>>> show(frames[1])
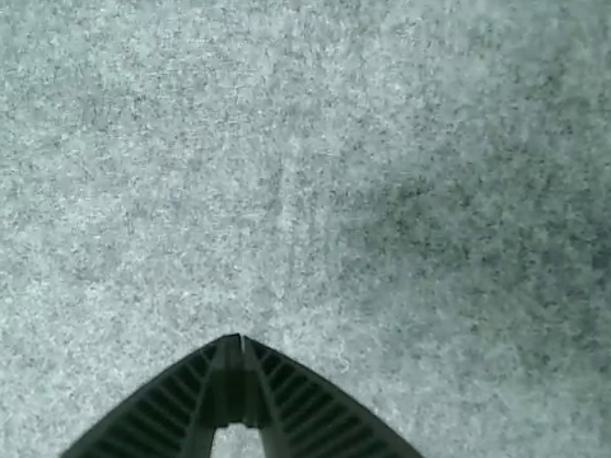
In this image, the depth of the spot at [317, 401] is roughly 10.6 centimetres.
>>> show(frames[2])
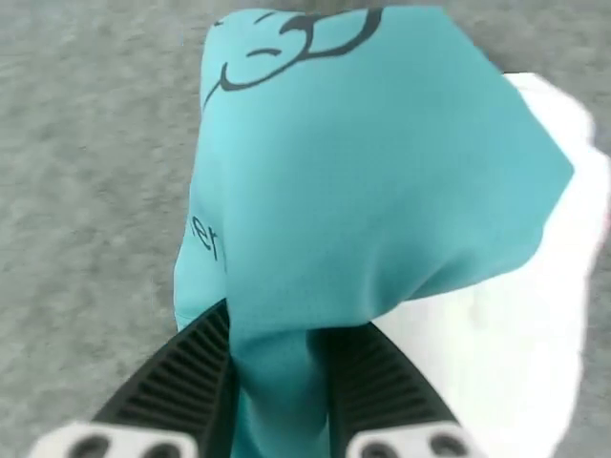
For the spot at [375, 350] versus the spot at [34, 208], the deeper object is the spot at [34, 208].
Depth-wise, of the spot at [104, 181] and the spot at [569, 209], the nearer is the spot at [569, 209].
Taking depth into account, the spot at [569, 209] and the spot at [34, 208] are 31.7 centimetres apart.
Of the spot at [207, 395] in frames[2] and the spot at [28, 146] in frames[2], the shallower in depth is the spot at [207, 395] in frames[2].
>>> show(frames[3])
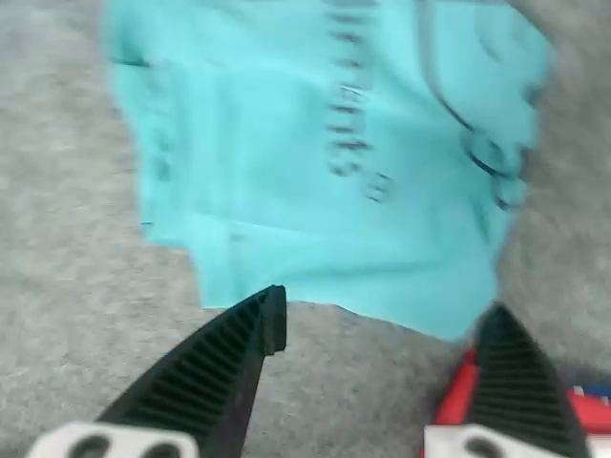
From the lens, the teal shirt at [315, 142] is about 20.3 centimetres away.
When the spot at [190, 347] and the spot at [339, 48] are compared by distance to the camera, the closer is the spot at [190, 347].
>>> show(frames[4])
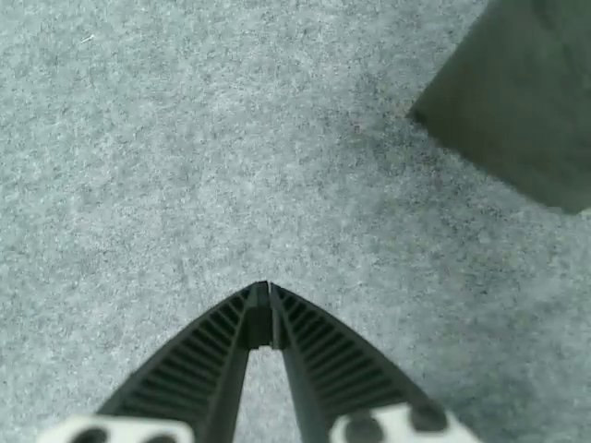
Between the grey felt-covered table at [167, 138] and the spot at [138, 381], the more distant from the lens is the grey felt-covered table at [167, 138].
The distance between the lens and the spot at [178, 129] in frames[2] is 27.4 centimetres.
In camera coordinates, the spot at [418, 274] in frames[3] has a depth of 22.8 centimetres.
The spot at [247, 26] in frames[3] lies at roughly 18.6 centimetres from the camera.
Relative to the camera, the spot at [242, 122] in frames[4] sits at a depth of 27.0 centimetres.
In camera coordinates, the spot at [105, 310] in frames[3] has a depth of 23.2 centimetres.
